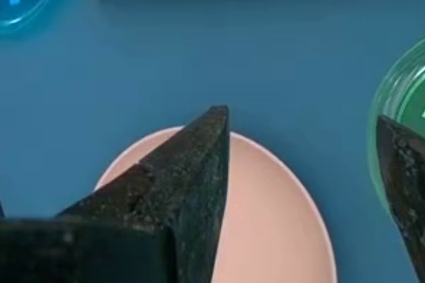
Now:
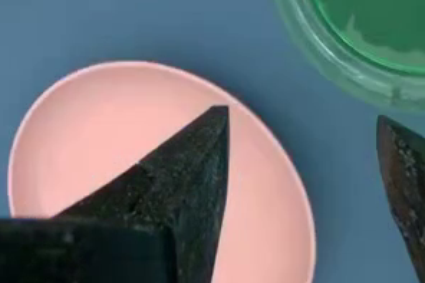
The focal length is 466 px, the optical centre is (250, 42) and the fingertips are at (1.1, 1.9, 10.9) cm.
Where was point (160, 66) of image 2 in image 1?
[246, 139]
